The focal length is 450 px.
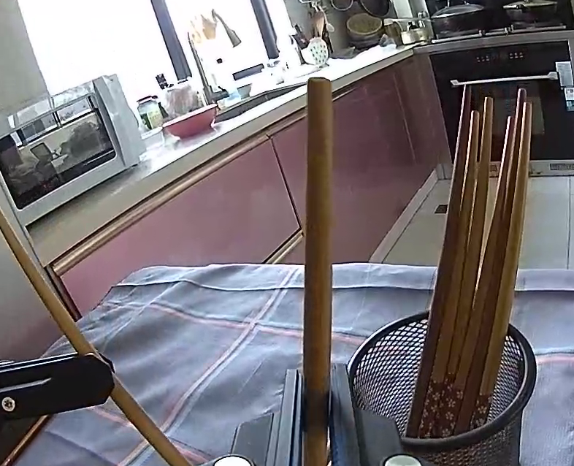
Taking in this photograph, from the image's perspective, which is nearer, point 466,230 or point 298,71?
point 466,230

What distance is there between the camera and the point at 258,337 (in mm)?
423

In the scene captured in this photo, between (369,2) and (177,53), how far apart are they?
1.438 m

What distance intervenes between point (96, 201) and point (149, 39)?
1.172 metres

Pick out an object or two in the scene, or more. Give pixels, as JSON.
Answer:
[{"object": "mesh cup", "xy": [488, 460]}, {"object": "chopstick", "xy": [318, 242]}]

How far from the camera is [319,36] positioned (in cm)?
238.9

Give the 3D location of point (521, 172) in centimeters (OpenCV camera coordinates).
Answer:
(11.1, -3.1, 19.3)

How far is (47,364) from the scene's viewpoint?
5.47 inches

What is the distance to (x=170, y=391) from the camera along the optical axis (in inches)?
15.12

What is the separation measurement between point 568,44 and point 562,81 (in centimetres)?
19.7

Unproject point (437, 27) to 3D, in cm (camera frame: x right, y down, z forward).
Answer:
(83.5, -119.4, 227.7)

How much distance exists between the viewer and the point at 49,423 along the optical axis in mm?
390

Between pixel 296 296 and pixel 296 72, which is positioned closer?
pixel 296 296

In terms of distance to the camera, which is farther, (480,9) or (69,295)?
(480,9)

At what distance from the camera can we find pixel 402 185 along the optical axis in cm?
208.4

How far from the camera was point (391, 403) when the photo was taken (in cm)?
22.4

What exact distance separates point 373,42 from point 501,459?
2.812 m

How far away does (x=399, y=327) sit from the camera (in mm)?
227
